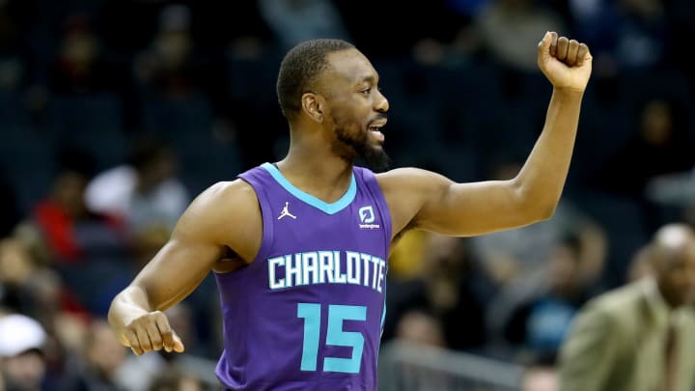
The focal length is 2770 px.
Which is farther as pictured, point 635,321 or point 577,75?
point 635,321

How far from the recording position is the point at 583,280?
19.1 metres

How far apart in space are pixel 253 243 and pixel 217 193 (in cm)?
18

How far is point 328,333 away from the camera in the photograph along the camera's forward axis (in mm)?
7906

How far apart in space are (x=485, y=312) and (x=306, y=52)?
11.5 metres

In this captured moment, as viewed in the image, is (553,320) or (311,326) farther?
(553,320)

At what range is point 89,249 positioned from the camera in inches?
762

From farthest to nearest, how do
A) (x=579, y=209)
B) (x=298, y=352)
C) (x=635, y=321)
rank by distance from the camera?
1. (x=579, y=209)
2. (x=635, y=321)
3. (x=298, y=352)

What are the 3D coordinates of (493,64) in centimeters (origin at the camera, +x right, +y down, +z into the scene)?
(137, -123, 2597)

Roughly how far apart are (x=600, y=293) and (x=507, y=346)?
1528mm

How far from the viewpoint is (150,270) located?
25.7 feet

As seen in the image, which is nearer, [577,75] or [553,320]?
[577,75]

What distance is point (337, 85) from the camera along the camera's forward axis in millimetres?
8117

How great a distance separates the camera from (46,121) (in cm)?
2141

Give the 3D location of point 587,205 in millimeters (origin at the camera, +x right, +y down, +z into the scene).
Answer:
(2061, 83, 23781)

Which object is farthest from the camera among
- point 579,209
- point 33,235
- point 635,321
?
point 579,209

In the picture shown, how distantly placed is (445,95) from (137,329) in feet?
59.7

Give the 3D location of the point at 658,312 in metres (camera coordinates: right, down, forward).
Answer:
(1.38, 0.52, 12.24)

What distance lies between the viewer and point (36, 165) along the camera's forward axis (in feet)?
66.3

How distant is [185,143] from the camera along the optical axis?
22094 millimetres

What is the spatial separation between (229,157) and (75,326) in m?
4.89

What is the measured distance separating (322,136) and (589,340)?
397 centimetres

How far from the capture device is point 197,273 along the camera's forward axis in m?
7.82
